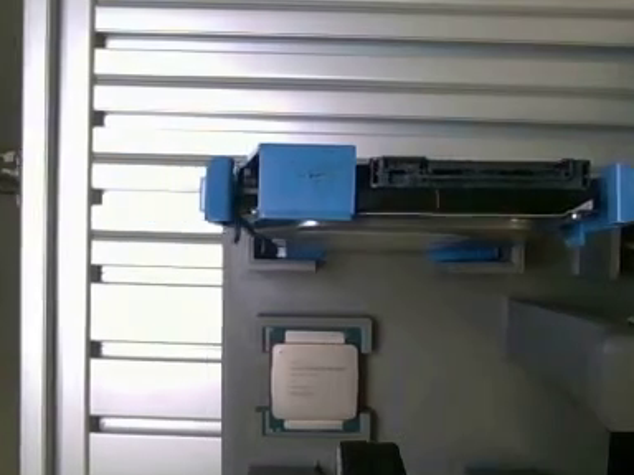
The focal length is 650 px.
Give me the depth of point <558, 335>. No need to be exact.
24 cm.
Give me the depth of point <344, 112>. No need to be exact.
34 cm.
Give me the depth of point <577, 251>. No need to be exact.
32 cm.
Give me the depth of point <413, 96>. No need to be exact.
34 cm.
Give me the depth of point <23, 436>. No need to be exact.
33 cm.
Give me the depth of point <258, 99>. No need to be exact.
34 cm.
